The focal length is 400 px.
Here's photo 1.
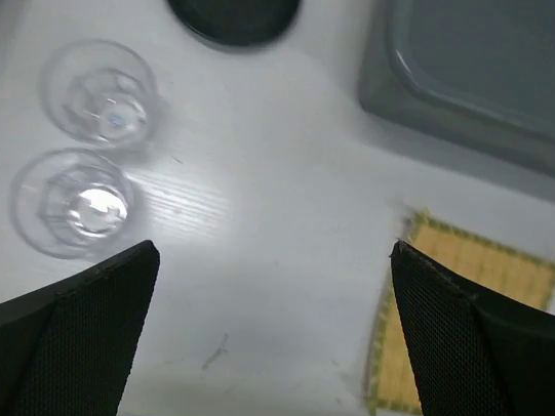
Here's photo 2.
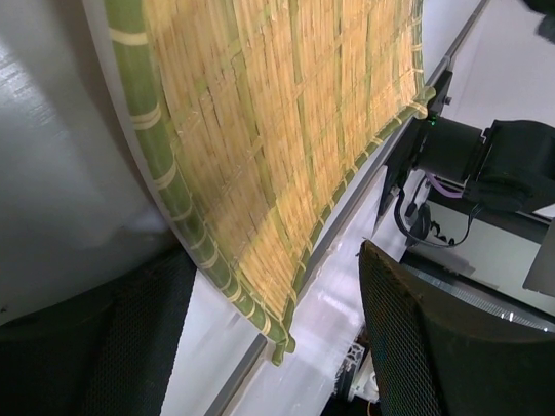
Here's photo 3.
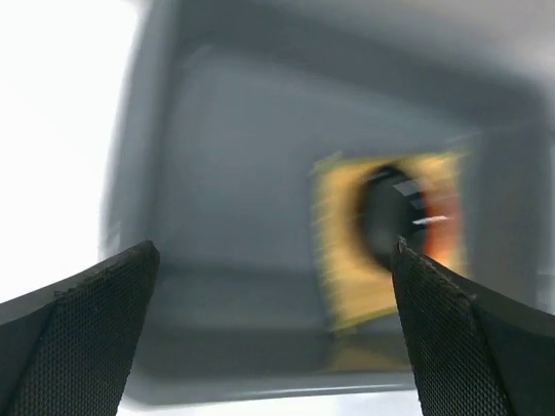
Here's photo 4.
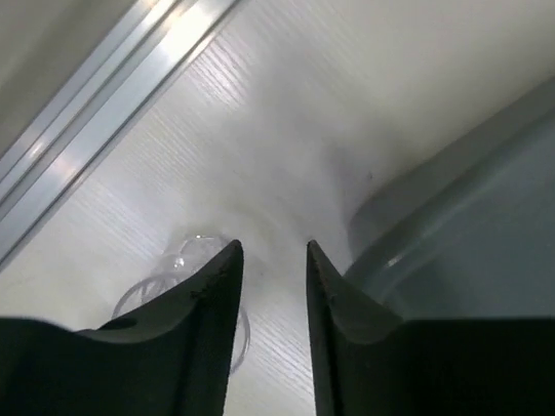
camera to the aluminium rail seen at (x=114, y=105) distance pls Approx. 11.7in
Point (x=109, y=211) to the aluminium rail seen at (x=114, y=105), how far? Approx. 3.2in
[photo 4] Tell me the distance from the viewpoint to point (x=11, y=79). Approx. 10.9in
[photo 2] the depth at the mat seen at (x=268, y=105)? Approx. 6.0in
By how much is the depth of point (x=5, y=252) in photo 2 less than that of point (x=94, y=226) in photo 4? 9.2in
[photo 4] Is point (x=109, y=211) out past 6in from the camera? Yes
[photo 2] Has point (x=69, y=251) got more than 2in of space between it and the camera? Yes
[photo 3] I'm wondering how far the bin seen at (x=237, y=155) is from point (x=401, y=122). Approx. 9.3in
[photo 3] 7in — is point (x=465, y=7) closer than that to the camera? No
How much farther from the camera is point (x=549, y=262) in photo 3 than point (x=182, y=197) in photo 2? 14.1in
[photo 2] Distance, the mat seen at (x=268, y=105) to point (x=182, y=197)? Approx. 2.0in
